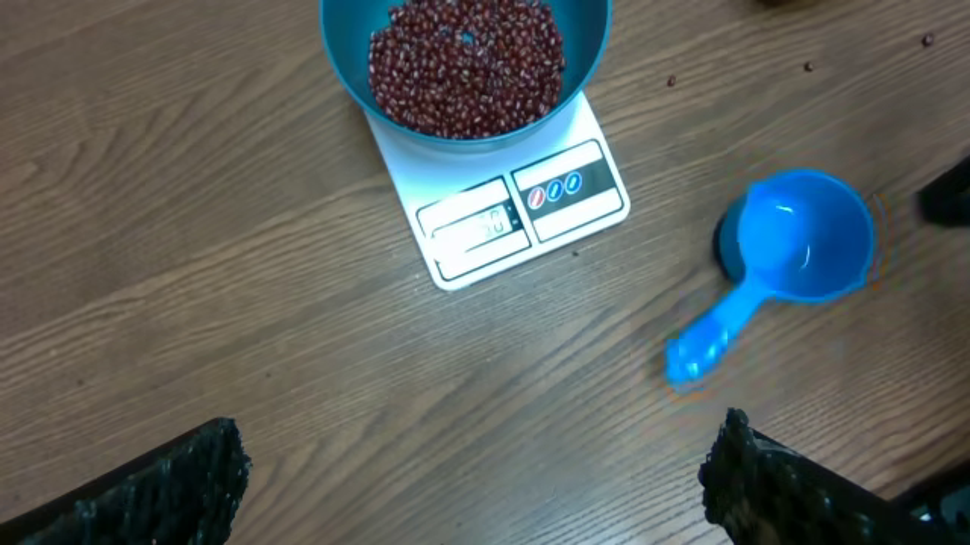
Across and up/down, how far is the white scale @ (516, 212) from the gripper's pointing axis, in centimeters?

Right by 2.1 cm; down by 4.4 cm.

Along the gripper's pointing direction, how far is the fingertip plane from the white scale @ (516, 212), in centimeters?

26.6 cm.

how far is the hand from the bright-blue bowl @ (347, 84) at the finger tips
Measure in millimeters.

240 mm.

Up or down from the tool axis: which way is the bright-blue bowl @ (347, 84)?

Up.

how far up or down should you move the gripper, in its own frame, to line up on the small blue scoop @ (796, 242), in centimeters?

Down by 6.6 cm.

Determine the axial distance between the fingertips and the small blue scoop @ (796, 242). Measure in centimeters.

26.5 cm.

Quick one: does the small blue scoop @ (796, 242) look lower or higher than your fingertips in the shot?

Higher.

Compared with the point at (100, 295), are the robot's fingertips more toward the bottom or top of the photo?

Bottom.

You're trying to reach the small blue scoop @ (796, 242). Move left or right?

Right.

